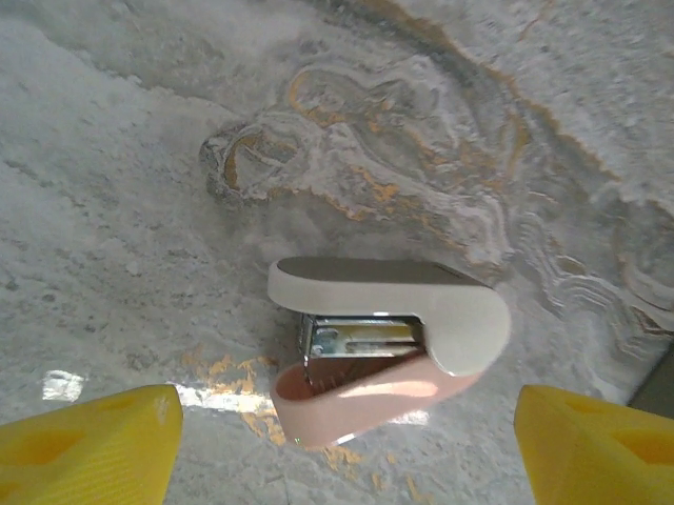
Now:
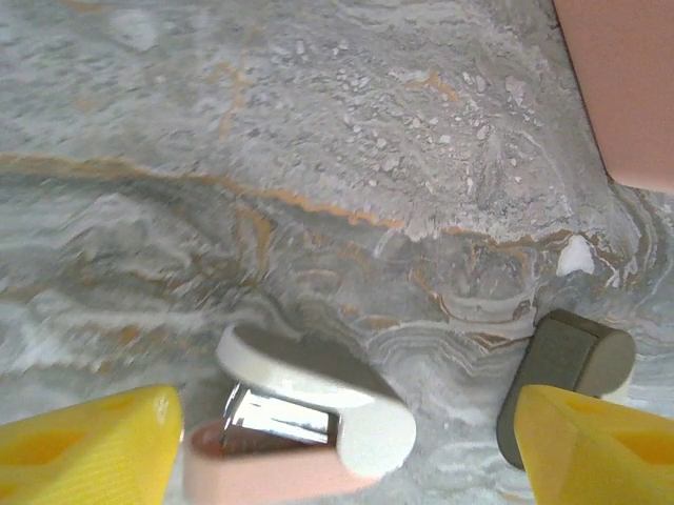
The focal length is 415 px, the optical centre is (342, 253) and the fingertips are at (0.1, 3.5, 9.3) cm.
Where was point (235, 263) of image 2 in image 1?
[490, 161]
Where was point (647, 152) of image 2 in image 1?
out of view
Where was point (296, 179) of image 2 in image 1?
[559, 104]
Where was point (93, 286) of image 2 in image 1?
[380, 134]
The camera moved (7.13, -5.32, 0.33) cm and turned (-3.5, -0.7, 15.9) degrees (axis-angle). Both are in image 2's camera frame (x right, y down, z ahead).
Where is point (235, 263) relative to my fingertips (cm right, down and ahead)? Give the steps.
Match in image 1: (490, 161)
Lens distortion: small
Without the rotation = (490, 161) rotated by (3.5, 0.7, -15.9) degrees = (463, 95)
Parallax in x = 463 − 235 = 228 px
Pixels from centre = 463 − 342 = 121 px
Depth = (focal length × move right − pixels from centre × move ahead) / parallax = (415 × 7.13 − 121 × 0.33) / 228 = (2958.95 − 39.93) / 228 = 2919.02 / 228 = 12.8 cm
Right of the camera = (x − centre x) × depth / focal length = (235 − 342) × 12.8 / 415 = -3.3 cm
Down from the camera = (y − centre y) × depth / focal length = (263 − 253) × 12.8 / 415 = 0.3 cm
Offset = (right, down, depth) − fingertips = (-3.3, 0.3, 12.8) − (0.1, 3.5, 9.3) = (-3.4, -3.2, 3.5) cm
Between the fingers? no
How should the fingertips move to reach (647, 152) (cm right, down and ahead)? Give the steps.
Match in image 1: out of view, so can't triangulate
Depth ≈ 14.7 cm
Right of the camera ≈ 11.0 cm
Down from the camera ≈ -3.6 cm
Offset = (right, down, depth) − fingertips = (11.0, -3.6, 14.7) − (0.1, 3.5, 9.3) = (10.9, -7.1, 5.4) cm
Between the fingers? no
